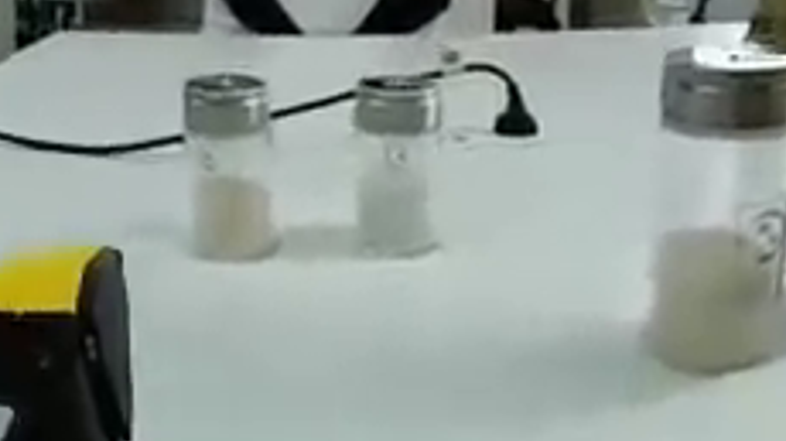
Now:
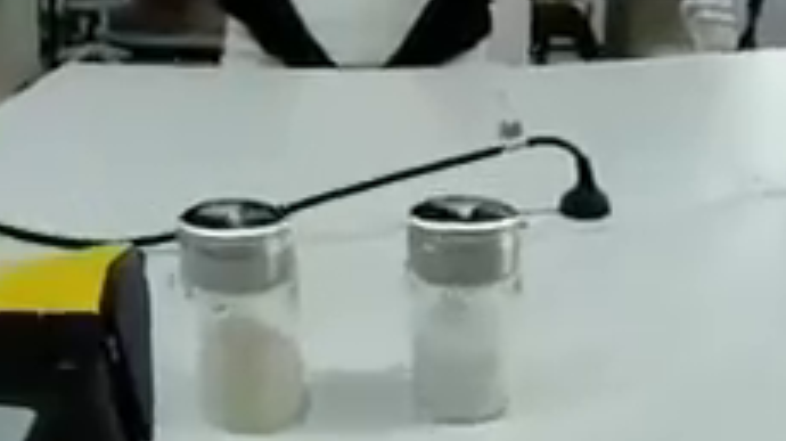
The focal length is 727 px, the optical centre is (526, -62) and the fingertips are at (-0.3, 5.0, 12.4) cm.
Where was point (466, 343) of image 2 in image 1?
[404, 183]
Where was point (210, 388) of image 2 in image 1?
[200, 230]
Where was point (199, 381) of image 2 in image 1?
[191, 228]
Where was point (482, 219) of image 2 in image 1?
[413, 89]
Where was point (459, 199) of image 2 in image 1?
[395, 76]
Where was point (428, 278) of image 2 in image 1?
[372, 131]
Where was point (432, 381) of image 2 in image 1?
[376, 220]
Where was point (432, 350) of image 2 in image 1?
[375, 193]
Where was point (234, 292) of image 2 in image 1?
[222, 135]
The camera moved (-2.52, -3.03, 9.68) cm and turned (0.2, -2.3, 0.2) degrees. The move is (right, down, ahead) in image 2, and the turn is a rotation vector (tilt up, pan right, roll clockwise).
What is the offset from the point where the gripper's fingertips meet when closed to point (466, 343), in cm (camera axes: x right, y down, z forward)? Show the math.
Match in image 1: (404, 183)
Lens distortion: too large to triangulate
Depth by eye ≈ 24.5 cm
Right of the camera ≈ -2.3 cm
Down from the camera ≈ 15.4 cm
From the fingertips = (right, down, depth) - fingertips = (-2.3, 15.4, 24.5) - (-0.3, 5.0, 12.4) = (-2.0, 10.4, 12.1) cm
Between the fingers? no
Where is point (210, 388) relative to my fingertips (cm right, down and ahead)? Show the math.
Match in image 1: (200, 230)
Lens distortion: too large to triangulate
Depth by eye ≈ 22.1 cm
Right of the camera ≈ -12.2 cm
Down from the camera ≈ 17.3 cm
From the fingertips = (right, down, depth) - fingertips = (-12.2, 17.3, 22.1) - (-0.3, 5.0, 12.4) = (-11.9, 12.3, 9.7) cm
Between the fingers? no
